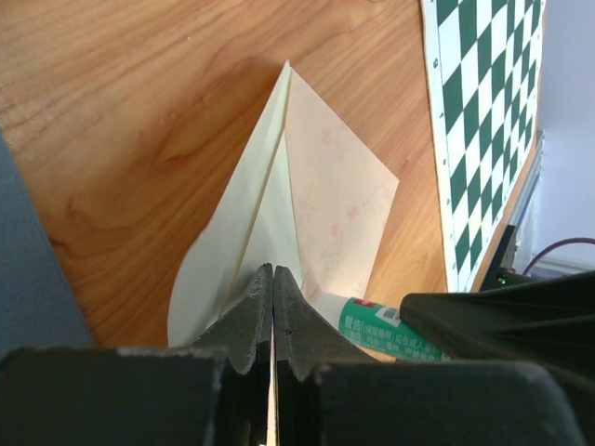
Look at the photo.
Q1. How much greater is the camera distance to the cream envelope @ (340, 195) than to pixel (46, 294), in inches?
A1. Around 3.8 inches

Q2. Report the point-to-point distance between pixel (495, 38) and the cream envelope @ (340, 195). Use inches.
A2. Around 10.1 inches

Q3. Tell me how far into the scene pixel (232, 177) sits, measured from the camera. Use inches.
A3. Around 5.2 inches

Q4. How far off is pixel (572, 393) from whoever took this picture, in inches?
A4. Around 3.9 inches

Q5. depth check: pixel (368, 150) beyond pixel (495, 38)? Reply YES or NO.
A5. NO

